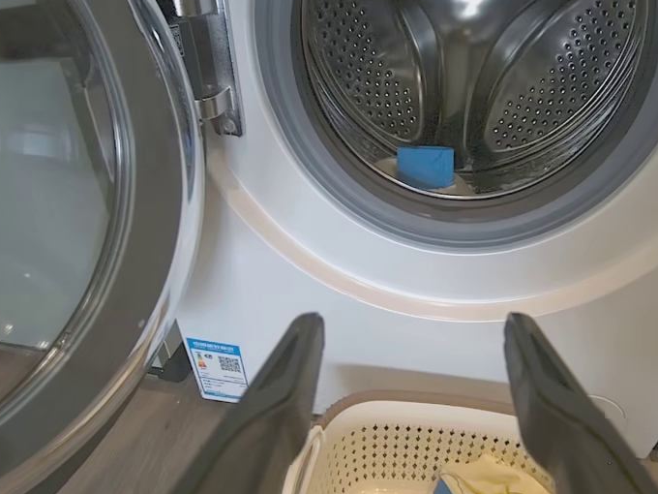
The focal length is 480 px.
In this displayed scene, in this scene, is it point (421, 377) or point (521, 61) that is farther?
point (421, 377)

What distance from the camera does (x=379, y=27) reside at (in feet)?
1.347

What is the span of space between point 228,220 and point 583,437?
0.441 meters

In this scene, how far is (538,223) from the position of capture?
0.408 m

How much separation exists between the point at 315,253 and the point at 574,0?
32.1cm

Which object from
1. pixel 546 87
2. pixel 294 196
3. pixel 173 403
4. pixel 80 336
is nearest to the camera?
pixel 80 336

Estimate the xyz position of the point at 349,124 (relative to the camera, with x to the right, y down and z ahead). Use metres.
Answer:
(0.021, -0.115, 0.458)

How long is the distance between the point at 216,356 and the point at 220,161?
0.269 metres

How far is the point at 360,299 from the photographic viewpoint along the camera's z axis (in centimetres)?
49.7

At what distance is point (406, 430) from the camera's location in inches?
20.76

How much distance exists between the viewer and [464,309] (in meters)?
0.480

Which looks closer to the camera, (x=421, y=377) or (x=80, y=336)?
(x=80, y=336)

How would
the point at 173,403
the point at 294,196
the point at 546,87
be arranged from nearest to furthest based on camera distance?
1. the point at 546,87
2. the point at 294,196
3. the point at 173,403

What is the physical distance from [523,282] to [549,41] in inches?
8.70

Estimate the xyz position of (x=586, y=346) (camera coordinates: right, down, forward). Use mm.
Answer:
(266, 104, 452)

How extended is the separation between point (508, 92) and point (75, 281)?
1.180ft

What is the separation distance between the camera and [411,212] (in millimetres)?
446

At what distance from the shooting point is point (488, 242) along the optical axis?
0.437m

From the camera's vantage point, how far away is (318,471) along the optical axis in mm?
485

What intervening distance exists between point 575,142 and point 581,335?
197 millimetres

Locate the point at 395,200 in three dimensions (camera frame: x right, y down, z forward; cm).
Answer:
(6.4, -4.3, 45.0)

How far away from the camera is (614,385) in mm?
474

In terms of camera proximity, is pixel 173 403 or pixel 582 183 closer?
pixel 582 183
